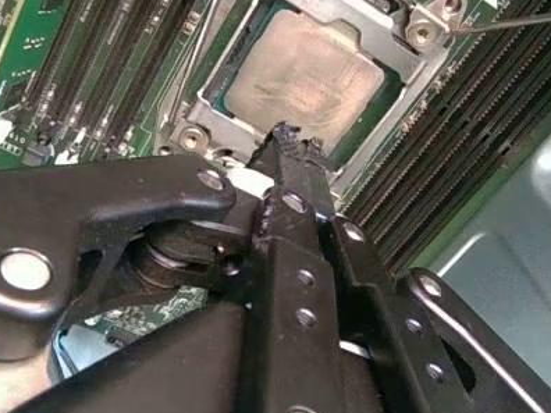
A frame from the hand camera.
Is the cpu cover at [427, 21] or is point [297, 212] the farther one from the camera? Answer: The cpu cover at [427, 21]
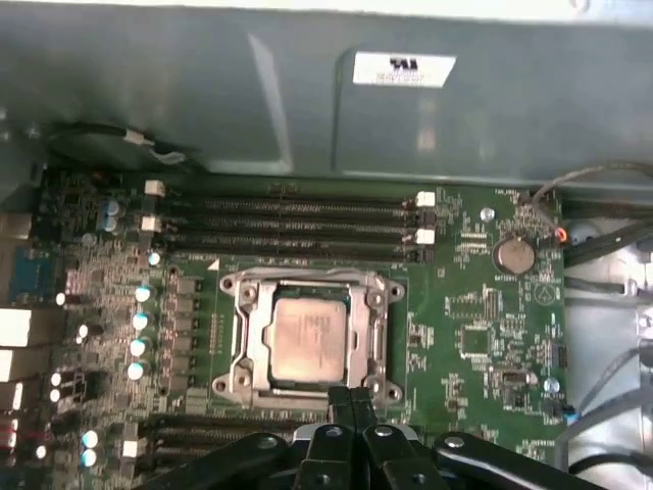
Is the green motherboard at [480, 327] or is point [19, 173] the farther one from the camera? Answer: The green motherboard at [480, 327]
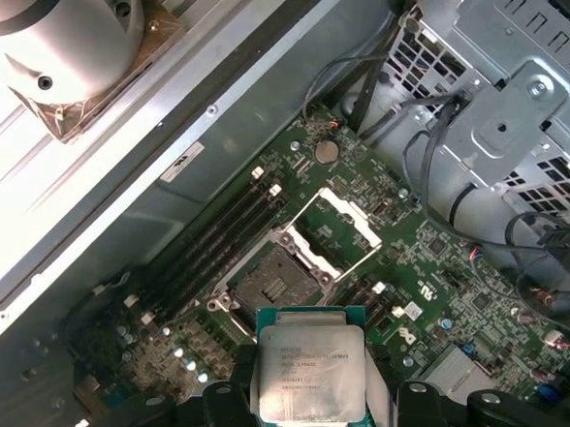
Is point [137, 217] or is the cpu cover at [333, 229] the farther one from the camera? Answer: The cpu cover at [333, 229]
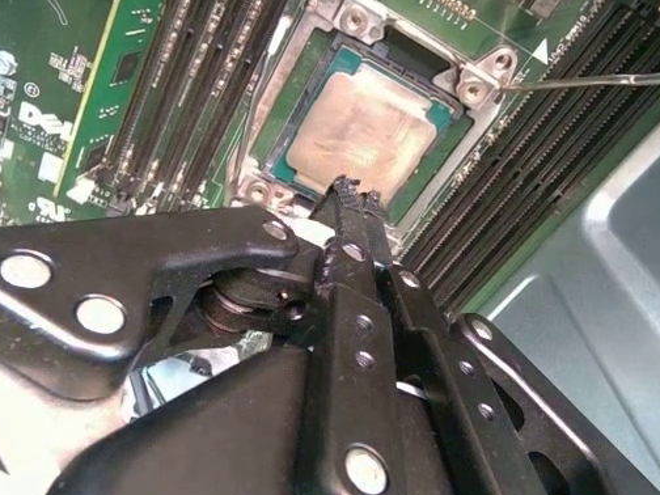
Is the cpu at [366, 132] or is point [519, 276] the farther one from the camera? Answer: Point [519, 276]
